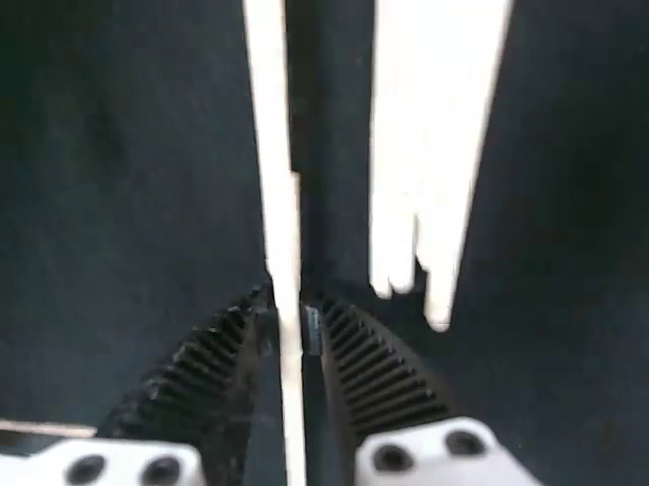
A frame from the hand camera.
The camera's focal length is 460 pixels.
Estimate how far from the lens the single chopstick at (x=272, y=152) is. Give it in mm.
It's 109 mm away.
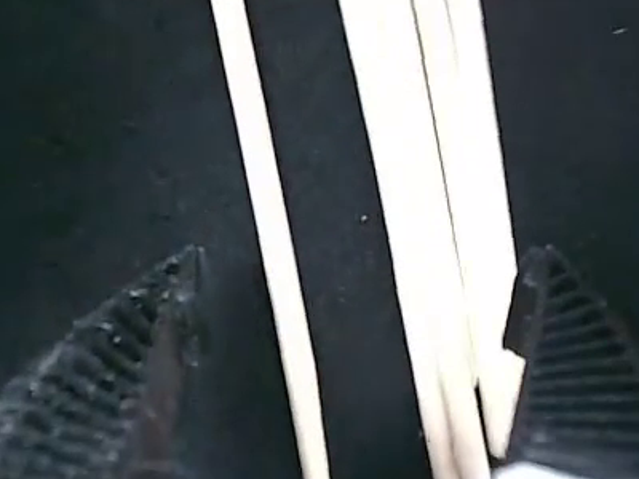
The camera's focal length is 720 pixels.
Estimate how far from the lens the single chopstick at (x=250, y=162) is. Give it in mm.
It's 138 mm away.
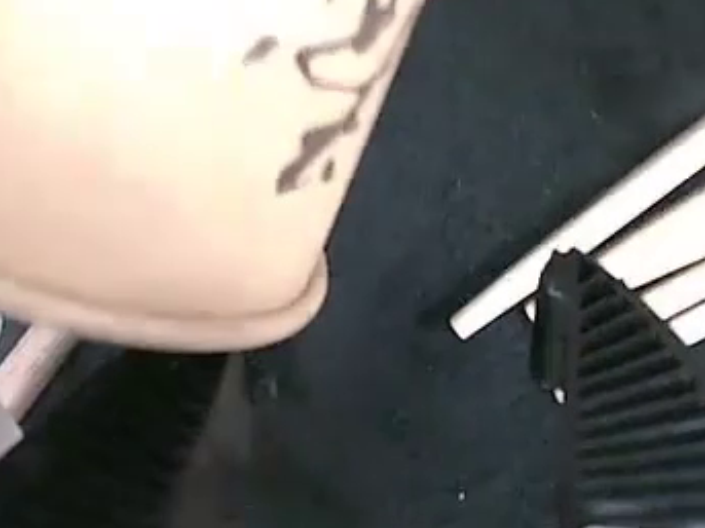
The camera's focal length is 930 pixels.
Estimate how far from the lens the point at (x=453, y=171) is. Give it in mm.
It's 166 mm away.
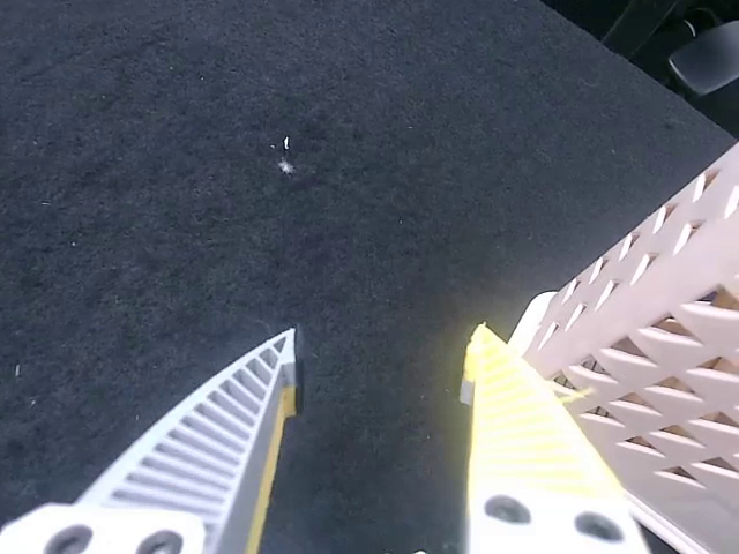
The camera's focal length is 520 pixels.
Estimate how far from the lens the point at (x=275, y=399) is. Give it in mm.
It's 112 mm away.
